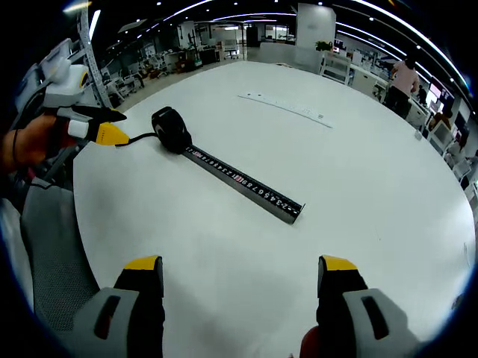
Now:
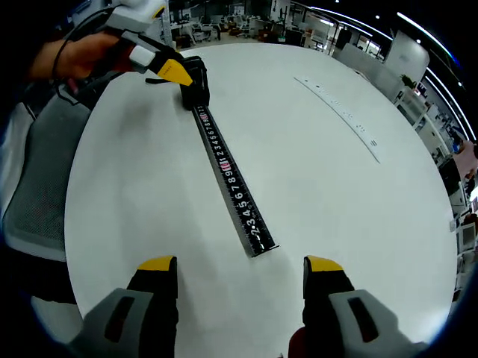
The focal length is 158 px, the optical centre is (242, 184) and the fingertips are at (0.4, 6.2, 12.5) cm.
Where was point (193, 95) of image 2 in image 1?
[176, 141]
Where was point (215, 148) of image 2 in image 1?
[223, 171]
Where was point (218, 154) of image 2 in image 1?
[228, 173]
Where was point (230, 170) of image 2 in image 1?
[244, 179]
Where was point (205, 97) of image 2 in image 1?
[187, 139]
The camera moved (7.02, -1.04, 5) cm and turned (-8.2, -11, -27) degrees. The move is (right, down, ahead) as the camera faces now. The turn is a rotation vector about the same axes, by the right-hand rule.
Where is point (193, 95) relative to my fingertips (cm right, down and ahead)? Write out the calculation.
Same point in image 1: (176, 141)
Lens distortion: too large to triangulate
Estimated depth ~ 22.0 cm
Right of the camera ~ -7.9 cm
Down from the camera ~ -14.5 cm
From the fingertips = (right, down, depth) - fingertips = (-7.9, -14.5, 22.0) - (0.4, 6.2, 12.5) = (-8.3, -20.7, 9.5) cm
Would the fingertips close on that exact spot? no
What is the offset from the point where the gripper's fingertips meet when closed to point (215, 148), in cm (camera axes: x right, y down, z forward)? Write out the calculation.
Same point in image 1: (223, 171)
Lens distortion: small
Corrected for the turn = (223, 171) rotated by (8.2, 11, 27) degrees = (266, 148)
Shift in x = 266 - 215 = 51 px
Pixels from centre = 266 - 242 = 24 px
Depth = (focal length * move right - pixels from centre * move ahead) / shift = (158 * 7.02 - 24 * 5) / 51 = (1109.16 - 120) / 51 = 989.16 / 51 = 19.4 cm
Right of the camera ~ -3.4 cm
Down from the camera ~ -4.6 cm
From the fingertips = (right, down, depth) - fingertips = (-3.4, -4.6, 19.4) - (0.4, 6.2, 12.5) = (-3.8, -10.8, 6.9) cm
Would the fingertips close on that exact spot? no
